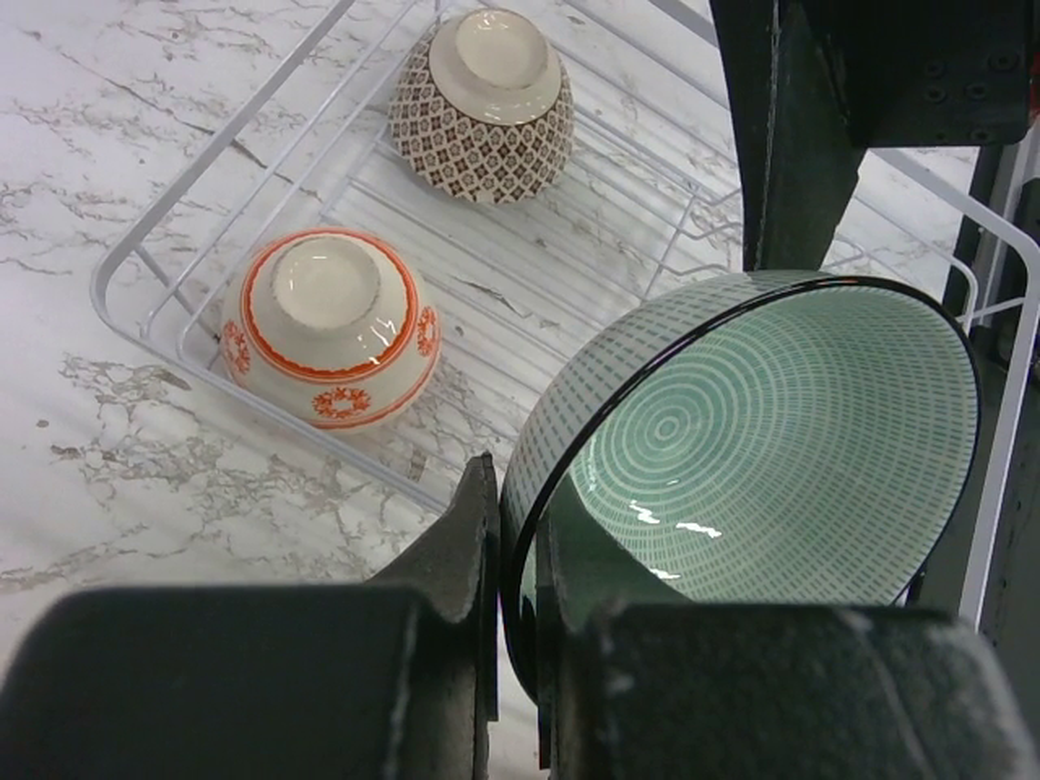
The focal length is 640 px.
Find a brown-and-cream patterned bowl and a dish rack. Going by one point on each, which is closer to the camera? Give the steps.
Brown-and-cream patterned bowl: at (481, 109), depth: about 34.1 cm
Dish rack: at (528, 277), depth: about 40.7 cm
Depths: 34.1 < 40.7
Closer: brown-and-cream patterned bowl
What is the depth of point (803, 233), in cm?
16.9
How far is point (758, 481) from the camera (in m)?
0.175
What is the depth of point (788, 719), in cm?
3.1
